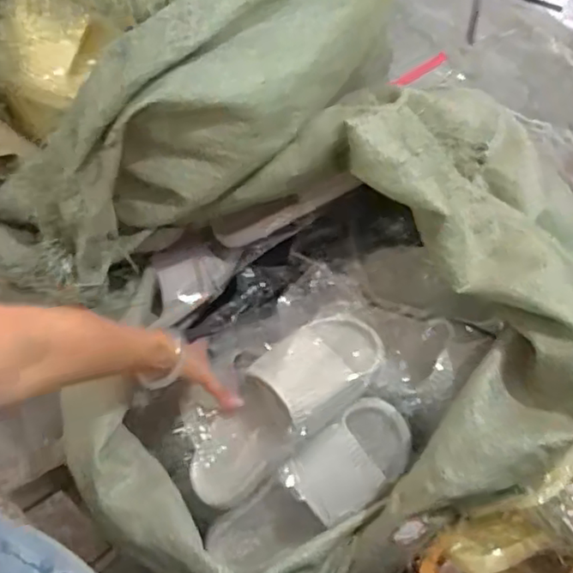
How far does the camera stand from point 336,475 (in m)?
0.636

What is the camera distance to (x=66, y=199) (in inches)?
25.84

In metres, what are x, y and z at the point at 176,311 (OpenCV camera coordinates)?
(-0.145, 0.033, 0.793)

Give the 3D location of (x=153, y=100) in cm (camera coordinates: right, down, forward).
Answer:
(-13.1, -18.4, 59.6)

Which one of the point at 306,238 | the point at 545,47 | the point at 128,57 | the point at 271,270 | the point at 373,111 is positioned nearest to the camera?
the point at 128,57

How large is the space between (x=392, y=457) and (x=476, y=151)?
38.3 centimetres

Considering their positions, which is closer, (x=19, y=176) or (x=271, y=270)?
(x=19, y=176)

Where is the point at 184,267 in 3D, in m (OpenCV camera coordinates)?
(-0.135, -0.026, 0.797)

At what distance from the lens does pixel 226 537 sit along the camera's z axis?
68.6 cm

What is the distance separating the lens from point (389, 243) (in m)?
0.741

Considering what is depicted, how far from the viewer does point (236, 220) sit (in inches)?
31.05

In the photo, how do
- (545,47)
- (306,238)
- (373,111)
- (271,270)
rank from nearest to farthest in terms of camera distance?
(373,111)
(306,238)
(271,270)
(545,47)

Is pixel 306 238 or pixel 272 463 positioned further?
pixel 306 238

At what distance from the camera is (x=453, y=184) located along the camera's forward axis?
26.99 inches

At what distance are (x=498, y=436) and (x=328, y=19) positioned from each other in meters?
0.483

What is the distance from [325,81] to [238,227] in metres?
0.213

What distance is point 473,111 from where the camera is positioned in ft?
2.629

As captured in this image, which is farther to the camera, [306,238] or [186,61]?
[306,238]

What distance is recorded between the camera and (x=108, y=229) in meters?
0.682

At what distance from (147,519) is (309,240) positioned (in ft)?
1.196

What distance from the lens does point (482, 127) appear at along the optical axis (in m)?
0.775

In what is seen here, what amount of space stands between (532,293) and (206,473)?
398mm

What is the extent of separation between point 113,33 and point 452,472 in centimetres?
54.0
